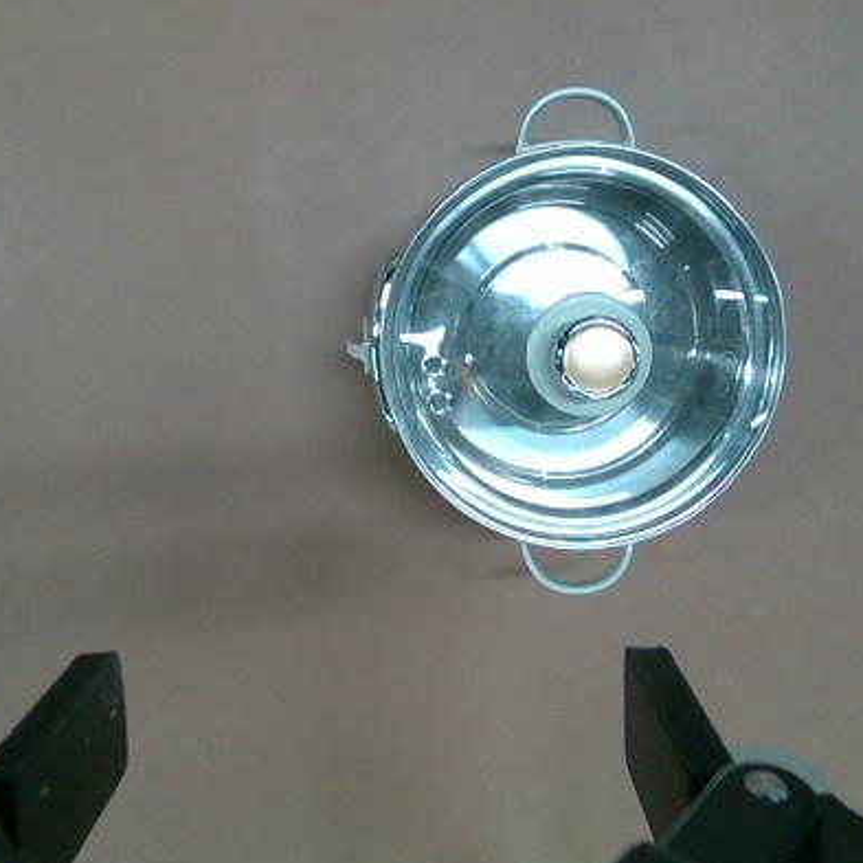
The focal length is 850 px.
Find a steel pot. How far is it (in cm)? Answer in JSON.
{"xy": [574, 345], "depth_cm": 46.3}
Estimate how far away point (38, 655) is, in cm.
65.9
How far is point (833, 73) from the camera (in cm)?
62.6
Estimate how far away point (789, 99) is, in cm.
62.7
